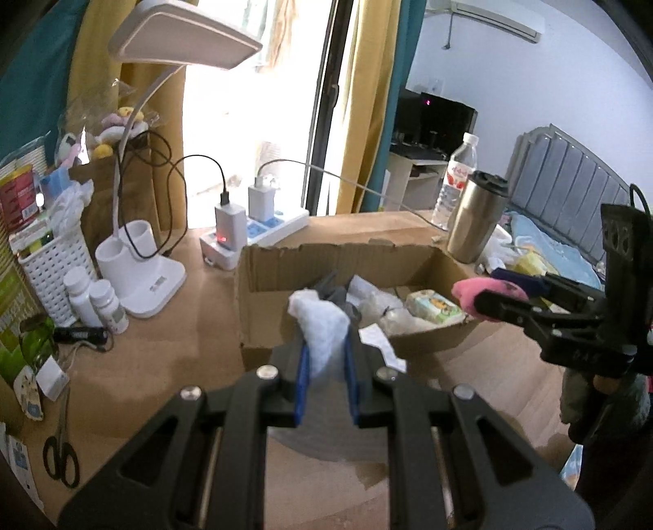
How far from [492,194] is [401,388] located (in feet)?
1.285

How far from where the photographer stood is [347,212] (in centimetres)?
110.4

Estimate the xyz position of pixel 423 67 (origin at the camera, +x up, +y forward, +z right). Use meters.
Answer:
(1.613, 1.459, 0.810)

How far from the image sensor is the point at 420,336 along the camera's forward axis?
21.1 centimetres

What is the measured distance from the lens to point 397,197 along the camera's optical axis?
1.295 m

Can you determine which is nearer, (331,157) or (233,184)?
(331,157)

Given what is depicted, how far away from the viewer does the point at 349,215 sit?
1.671 ft

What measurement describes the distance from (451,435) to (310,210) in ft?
4.534

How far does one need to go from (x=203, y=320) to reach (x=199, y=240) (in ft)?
0.449

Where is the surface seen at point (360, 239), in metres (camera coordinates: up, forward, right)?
(0.043, 0.442, 0.065)

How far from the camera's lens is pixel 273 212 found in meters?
0.399

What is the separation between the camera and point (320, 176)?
127.1 centimetres

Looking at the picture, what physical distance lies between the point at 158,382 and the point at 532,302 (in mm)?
324

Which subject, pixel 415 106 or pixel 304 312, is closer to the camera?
pixel 304 312

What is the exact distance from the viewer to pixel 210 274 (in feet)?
1.042

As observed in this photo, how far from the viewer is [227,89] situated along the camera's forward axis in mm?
1317

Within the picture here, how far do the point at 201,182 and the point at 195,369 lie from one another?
207.8 centimetres

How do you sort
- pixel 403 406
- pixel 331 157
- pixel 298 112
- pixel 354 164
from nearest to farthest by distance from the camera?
pixel 403 406 → pixel 354 164 → pixel 331 157 → pixel 298 112

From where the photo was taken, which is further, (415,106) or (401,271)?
(415,106)

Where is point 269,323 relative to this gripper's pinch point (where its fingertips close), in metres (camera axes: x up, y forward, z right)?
(-0.031, 0.136, -0.061)

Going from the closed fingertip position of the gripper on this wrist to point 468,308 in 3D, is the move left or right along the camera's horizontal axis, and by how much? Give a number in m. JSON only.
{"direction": "right", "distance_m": 0.109}

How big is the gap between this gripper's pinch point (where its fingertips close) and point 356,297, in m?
0.186

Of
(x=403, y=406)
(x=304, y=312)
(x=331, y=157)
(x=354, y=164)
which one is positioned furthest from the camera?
(x=331, y=157)

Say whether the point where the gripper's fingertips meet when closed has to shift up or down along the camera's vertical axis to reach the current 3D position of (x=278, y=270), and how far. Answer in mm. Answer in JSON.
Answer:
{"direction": "up", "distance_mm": 27}

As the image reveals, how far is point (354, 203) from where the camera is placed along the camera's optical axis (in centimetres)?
111.6

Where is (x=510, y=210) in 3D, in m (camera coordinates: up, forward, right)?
(0.434, 1.601, 1.523)

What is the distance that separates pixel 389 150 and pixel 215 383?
1170 mm
